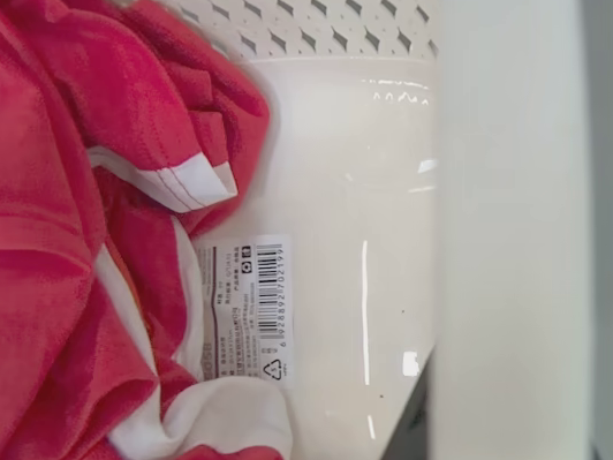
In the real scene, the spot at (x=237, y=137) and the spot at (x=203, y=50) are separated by 3 cm, point to point.
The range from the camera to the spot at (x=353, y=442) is 19 cm.
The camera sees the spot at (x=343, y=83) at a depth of 20 cm.
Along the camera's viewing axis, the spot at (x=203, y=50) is 20 cm out.
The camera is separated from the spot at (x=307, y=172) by 21 cm.
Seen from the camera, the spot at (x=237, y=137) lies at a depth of 21 cm.
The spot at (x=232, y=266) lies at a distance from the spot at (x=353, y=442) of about 7 cm.
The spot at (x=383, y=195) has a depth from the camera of 20 cm.
